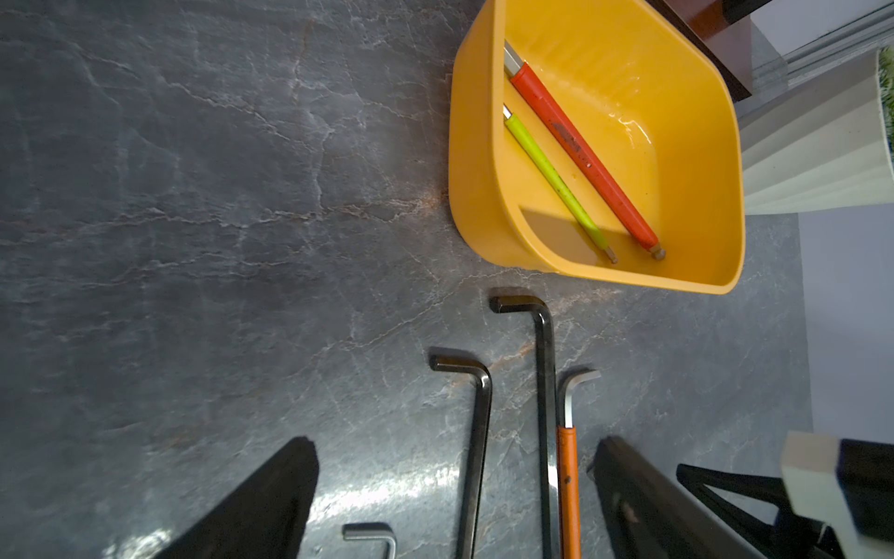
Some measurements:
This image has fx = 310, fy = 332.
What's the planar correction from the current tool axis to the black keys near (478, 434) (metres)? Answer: 0.017 to the right / 0.072 down
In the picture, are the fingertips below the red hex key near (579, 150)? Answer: yes
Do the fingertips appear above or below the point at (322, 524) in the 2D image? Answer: above
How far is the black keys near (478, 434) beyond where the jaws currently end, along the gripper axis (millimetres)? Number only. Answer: 62
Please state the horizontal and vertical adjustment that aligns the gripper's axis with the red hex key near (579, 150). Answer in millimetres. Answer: 97 to the right / 61 up
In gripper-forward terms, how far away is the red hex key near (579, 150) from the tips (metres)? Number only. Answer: 0.185
